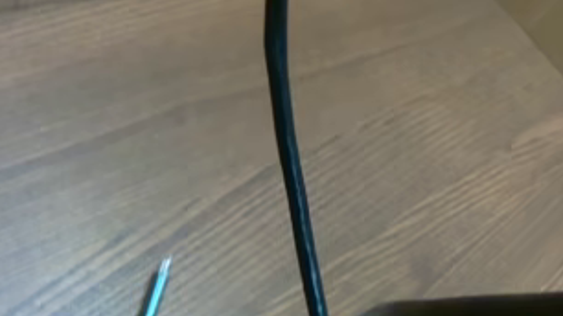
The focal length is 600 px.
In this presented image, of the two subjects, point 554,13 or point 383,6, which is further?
point 554,13

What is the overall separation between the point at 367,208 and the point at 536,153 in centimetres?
32.3

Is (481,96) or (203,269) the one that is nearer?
(203,269)

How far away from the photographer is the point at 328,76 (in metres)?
0.743

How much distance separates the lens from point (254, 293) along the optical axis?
1.818 ft

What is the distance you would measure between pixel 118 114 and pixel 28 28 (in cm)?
12.3

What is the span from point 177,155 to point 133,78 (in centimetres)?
9.8

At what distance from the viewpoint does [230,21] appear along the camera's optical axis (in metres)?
0.733

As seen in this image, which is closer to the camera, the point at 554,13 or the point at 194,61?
the point at 194,61

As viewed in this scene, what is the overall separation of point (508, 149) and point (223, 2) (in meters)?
0.426

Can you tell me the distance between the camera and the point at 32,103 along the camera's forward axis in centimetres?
58.3

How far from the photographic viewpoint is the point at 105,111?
1.984 feet

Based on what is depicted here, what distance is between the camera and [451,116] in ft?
2.591

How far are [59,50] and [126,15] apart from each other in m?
0.087

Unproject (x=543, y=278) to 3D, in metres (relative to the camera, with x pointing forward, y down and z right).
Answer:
(0.689, 0.148, 0.318)

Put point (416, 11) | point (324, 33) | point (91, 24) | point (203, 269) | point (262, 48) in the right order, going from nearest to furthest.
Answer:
point (203, 269) → point (91, 24) → point (262, 48) → point (324, 33) → point (416, 11)

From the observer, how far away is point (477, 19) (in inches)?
37.51

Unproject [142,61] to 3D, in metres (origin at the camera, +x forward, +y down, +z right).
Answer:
(0.653, -0.100, -0.140)

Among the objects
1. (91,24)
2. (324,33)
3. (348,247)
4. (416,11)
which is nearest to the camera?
(348,247)

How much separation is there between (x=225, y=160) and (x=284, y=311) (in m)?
0.163

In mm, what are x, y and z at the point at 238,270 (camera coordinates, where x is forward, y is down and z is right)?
(560, 102, -36)

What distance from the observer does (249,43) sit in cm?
72.5

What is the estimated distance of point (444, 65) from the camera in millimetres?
845
